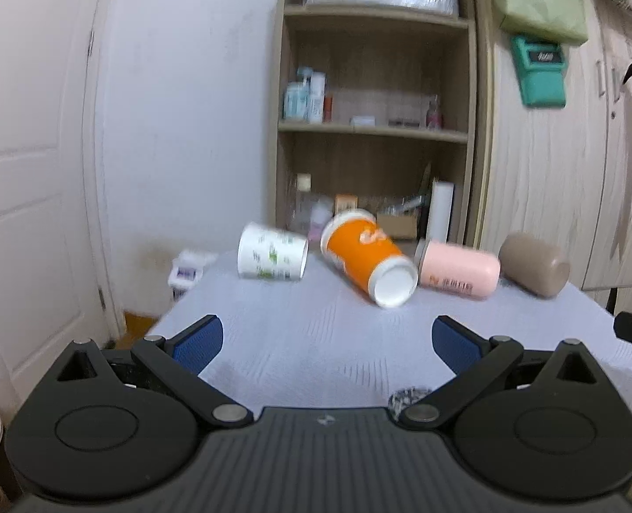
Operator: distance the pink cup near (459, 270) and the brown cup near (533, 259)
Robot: I'd say 12.9 cm.
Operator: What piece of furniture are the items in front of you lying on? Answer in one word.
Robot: Table
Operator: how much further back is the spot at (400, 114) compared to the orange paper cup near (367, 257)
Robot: About 55.7 cm further away.
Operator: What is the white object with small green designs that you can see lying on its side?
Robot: A paper cup
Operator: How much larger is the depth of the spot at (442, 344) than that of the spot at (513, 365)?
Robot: Estimated 5.3 cm.
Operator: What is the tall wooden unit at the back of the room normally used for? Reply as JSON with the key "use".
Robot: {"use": "storing and displaying items on shelves"}
